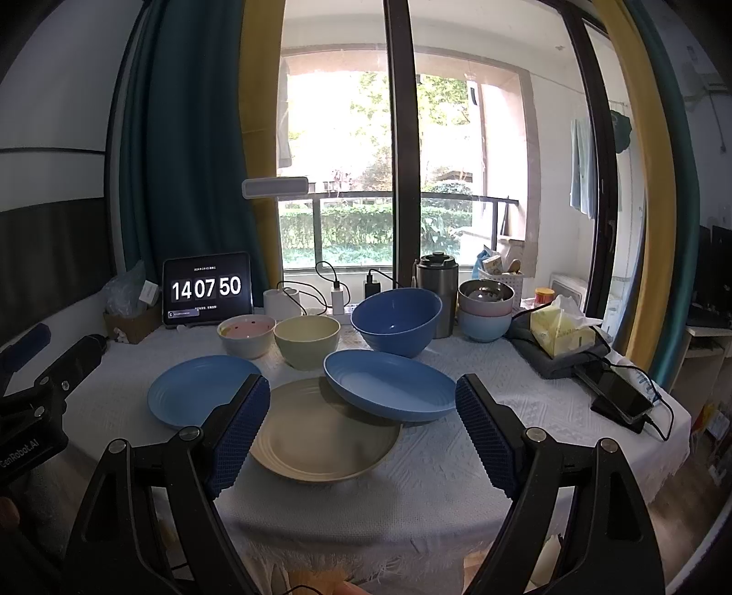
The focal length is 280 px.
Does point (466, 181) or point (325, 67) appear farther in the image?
point (466, 181)

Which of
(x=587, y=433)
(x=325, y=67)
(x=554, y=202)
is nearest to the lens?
(x=587, y=433)

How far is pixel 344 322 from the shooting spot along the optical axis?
65.6cm

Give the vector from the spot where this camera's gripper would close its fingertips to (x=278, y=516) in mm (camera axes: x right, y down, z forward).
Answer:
(-81, 172, 71)

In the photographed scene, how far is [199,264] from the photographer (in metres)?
0.64

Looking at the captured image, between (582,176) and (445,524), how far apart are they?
6.815ft

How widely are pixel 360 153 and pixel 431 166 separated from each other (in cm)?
60.6

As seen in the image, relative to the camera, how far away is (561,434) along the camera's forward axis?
0.26m

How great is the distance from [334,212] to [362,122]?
2.451 feet

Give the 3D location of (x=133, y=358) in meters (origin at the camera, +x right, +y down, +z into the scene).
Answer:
(-0.491, 0.127, 0.447)

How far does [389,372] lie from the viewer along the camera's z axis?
427 mm

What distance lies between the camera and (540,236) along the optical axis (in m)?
2.06

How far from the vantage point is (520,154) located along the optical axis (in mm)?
1909

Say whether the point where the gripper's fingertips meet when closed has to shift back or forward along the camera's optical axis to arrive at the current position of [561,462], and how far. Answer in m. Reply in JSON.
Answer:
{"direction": "back", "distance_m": 0.075}

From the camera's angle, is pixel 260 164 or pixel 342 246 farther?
pixel 342 246

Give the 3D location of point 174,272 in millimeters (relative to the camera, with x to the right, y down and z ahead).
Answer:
(-486, -68, 611)

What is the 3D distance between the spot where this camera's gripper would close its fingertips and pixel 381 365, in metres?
0.31

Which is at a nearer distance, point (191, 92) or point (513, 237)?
point (191, 92)

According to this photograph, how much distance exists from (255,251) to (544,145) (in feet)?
8.08

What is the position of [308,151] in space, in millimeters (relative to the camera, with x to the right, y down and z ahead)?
(-409, -1111, 1891)

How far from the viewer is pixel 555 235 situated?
2.03 m

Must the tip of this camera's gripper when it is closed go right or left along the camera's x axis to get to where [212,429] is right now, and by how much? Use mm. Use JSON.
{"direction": "left", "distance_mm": 49}

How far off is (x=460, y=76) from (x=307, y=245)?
79.14 inches

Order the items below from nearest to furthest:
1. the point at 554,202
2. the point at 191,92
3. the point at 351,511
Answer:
the point at 351,511 → the point at 191,92 → the point at 554,202

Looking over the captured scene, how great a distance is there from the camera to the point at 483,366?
0.45 m

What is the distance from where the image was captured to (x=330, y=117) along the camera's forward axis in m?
1.80

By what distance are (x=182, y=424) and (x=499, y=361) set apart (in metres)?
0.52
